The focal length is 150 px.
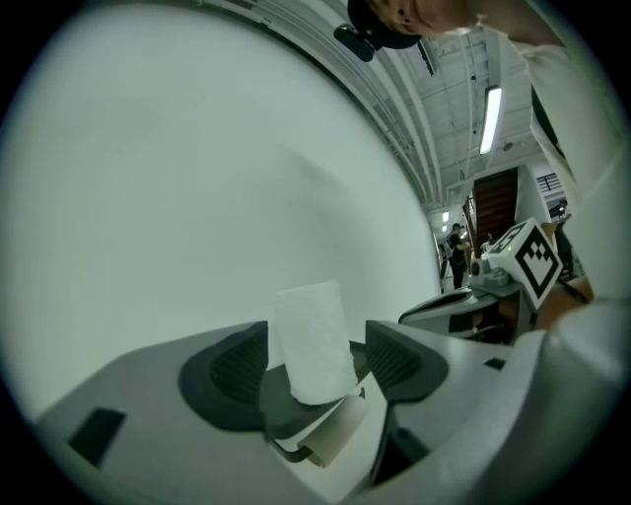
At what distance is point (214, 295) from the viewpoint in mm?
140

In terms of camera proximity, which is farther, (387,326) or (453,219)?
(453,219)

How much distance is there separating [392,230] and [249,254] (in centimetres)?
67.8

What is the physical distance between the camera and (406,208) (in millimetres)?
1174

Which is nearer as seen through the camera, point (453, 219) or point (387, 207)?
point (387, 207)

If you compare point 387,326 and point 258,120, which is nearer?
point 387,326

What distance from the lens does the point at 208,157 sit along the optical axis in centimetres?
16.3

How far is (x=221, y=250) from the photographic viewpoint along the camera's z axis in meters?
0.16

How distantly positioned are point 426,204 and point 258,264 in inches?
157.86

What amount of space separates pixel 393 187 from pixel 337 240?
971mm

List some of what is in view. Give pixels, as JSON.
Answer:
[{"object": "roll", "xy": [311, 340]}, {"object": "dark holder plate", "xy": [296, 419]}]

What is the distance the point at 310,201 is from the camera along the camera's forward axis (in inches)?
11.47

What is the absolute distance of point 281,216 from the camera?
0.761ft

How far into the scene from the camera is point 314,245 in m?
0.27

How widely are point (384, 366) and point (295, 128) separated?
1.585ft

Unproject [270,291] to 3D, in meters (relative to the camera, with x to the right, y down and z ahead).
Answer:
(-0.060, 0.053, 0.187)

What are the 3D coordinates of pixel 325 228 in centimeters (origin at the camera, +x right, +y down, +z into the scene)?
(2.0, -4.8, 30.5)

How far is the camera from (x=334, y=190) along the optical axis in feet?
1.23
